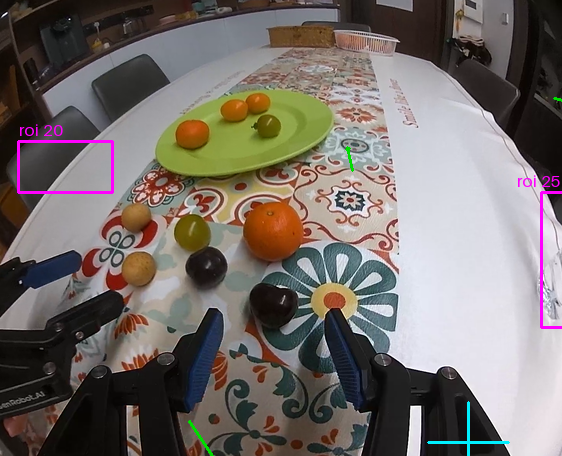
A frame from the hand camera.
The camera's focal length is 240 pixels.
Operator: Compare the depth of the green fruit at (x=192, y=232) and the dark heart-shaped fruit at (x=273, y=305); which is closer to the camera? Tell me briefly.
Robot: The dark heart-shaped fruit.
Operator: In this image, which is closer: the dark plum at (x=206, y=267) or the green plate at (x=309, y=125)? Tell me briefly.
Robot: The dark plum is closer to the camera.
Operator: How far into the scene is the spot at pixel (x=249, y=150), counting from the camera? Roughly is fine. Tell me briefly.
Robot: The spot at pixel (x=249, y=150) sits about 0.25 meters away.
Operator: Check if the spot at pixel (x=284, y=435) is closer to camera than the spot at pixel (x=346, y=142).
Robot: yes
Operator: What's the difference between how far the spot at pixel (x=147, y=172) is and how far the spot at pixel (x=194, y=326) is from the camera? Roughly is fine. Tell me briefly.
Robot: 0.12 meters behind.
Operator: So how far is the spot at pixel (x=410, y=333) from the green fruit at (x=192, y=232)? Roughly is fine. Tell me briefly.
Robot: Estimated: 0.16 meters.
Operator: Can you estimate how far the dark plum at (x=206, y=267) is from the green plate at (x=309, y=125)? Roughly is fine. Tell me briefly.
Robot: Somewhere around 0.20 meters.
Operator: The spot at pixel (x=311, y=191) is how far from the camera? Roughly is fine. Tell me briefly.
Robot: 0.21 meters, roughly.
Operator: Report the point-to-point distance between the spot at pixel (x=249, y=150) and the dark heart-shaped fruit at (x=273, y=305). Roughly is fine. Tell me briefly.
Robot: roughly 0.18 meters
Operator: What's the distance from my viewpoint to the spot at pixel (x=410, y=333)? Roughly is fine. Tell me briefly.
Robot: Looks like 0.12 meters.
